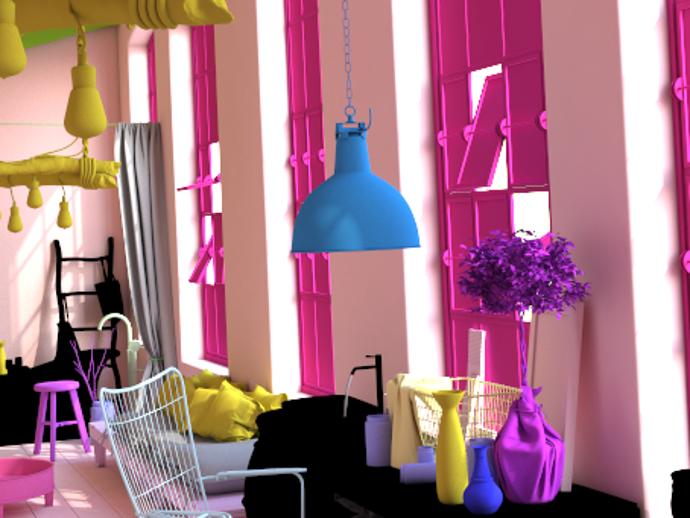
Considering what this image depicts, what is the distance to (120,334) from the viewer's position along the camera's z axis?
13.3 metres

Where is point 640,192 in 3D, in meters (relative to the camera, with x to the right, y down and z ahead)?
(1.02, -0.23, 4.66)

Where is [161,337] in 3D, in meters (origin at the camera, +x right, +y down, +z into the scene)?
(-1.55, 0.66, 11.44)

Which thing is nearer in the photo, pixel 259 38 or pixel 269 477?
pixel 269 477

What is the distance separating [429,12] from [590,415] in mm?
2467

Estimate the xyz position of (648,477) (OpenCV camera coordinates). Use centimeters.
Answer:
(104, 75, 468)

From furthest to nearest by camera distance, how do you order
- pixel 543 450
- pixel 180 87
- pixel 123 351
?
pixel 123 351, pixel 180 87, pixel 543 450

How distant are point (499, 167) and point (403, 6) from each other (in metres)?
8.46

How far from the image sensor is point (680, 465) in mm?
4719

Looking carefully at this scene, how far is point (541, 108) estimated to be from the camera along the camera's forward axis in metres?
5.60

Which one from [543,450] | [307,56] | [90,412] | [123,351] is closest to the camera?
[543,450]

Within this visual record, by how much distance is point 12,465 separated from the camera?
932cm

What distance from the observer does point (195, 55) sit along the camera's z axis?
11.2 m

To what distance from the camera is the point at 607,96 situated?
15.5 feet

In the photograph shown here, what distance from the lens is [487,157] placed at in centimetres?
602

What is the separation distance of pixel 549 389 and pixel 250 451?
10.5ft

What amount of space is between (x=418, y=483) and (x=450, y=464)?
1.67 ft

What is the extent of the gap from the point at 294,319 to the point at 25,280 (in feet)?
16.3

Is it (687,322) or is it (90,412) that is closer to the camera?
(687,322)

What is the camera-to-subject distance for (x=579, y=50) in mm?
4876

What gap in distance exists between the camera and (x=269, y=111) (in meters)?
8.75

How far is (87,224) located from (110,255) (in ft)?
1.27

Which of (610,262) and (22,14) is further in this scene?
(610,262)
